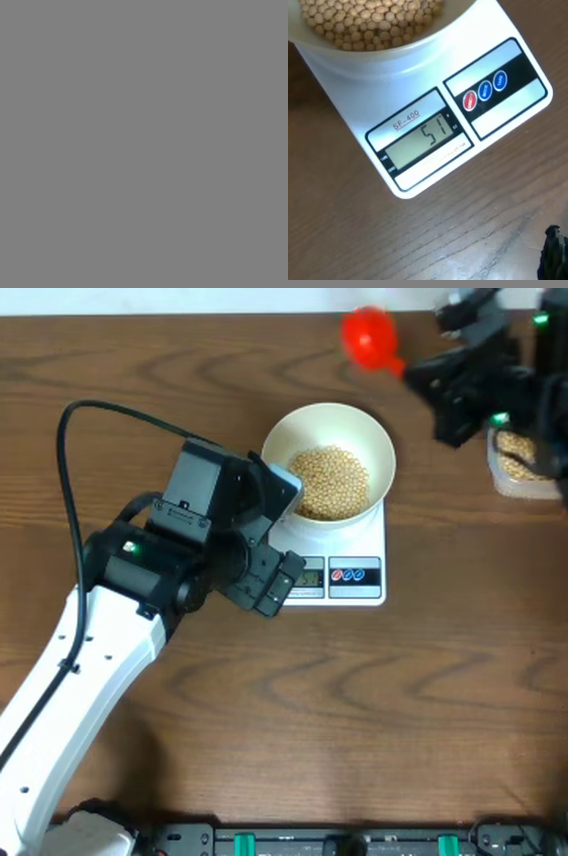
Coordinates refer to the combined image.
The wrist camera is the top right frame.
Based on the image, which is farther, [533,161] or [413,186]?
[533,161]

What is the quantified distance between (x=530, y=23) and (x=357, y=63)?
0.15 m

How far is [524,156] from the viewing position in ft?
0.92

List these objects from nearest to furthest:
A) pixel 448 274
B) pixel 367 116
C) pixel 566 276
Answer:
pixel 566 276 < pixel 367 116 < pixel 448 274

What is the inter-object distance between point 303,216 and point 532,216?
0.19 meters

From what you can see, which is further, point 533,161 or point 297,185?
point 533,161

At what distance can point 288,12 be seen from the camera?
0.22m

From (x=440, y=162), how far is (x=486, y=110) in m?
0.05

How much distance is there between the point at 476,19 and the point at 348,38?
0.10 m

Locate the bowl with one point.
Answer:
[365, 47]

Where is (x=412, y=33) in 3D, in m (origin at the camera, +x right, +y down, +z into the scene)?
(-0.011, -0.075, 0.232)

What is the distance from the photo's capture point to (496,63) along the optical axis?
26.1 centimetres

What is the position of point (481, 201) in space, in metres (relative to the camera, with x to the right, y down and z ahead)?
(0.043, 0.050, 0.274)

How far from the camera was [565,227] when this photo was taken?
27.9 cm

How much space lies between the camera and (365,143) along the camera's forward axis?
0.25 metres

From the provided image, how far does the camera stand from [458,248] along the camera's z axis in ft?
0.88

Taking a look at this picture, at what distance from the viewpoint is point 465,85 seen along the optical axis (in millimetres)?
258

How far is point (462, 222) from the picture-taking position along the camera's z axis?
27.1cm
